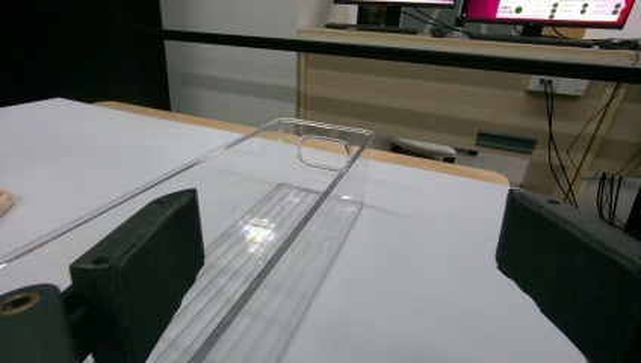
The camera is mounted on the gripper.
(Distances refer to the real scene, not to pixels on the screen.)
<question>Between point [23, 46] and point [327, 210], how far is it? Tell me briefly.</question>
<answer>Somewhere around 161.3 cm.</answer>
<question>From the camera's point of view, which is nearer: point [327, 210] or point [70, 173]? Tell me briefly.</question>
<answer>Point [327, 210] is closer.</answer>
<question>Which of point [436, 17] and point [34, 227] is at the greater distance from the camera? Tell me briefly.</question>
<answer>I'd go with point [436, 17].</answer>
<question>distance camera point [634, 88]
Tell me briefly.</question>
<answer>Roughly 108.4 cm from the viewpoint.</answer>
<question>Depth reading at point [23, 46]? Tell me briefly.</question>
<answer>123.1 cm or so.</answer>
